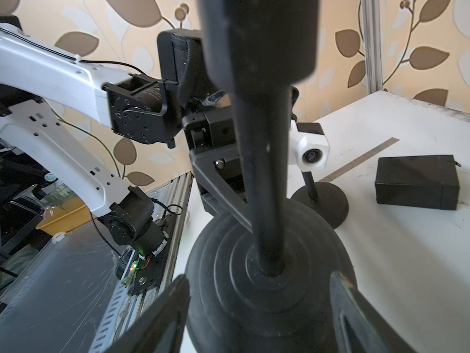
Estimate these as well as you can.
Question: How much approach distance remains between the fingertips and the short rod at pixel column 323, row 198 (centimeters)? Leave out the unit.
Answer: 26

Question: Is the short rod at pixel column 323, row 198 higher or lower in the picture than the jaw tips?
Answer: higher

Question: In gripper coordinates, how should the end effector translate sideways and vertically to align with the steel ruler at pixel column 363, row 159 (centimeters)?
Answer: right 23 / down 8

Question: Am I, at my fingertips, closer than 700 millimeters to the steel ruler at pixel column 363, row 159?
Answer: yep

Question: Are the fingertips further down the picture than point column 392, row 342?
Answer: nope

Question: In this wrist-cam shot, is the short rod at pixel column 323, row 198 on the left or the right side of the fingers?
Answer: right

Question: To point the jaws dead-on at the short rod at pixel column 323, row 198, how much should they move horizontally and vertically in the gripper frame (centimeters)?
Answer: right 13 / down 12

